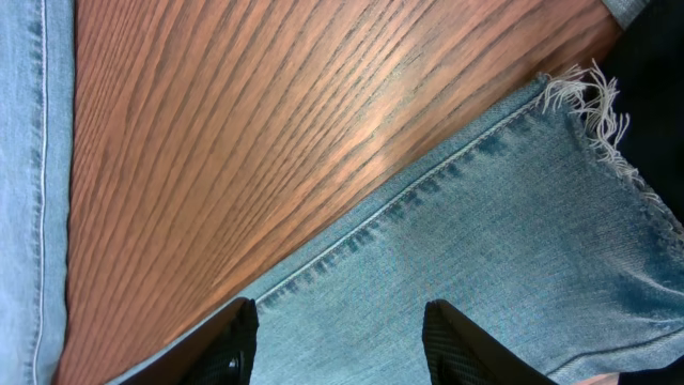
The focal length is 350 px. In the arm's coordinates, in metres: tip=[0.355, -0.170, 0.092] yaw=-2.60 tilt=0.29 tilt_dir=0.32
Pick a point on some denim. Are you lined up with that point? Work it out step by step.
Denim: pixel (36, 21)
Going straight down, the gripper lands at: (393, 192)
Gap right in the picture ≈ -0.233 m
Gap up in the picture ≈ 0.089 m
Picture right, in the arm's axes = (cos(yaw), sin(yaw)) = (cos(-2.60), sin(-2.60)) = (-0.857, -0.516)
Picture up, in the arm's axes = (-sin(yaw), cos(yaw)) = (0.516, -0.857)
Move = gap right × picture right + gap up × picture up = -0.233 × (-0.857, -0.516) + 0.089 × (0.516, -0.857) = (0.246, 0.044) m
Target = tip + move = (0.355, -0.170) + (0.246, 0.044) = (0.601, -0.126) m
Distance to move = √(0.246² + 0.044²) = 0.250 m
Lined up (within 0.02 m)? 0.250 ≥ 0.02, so no
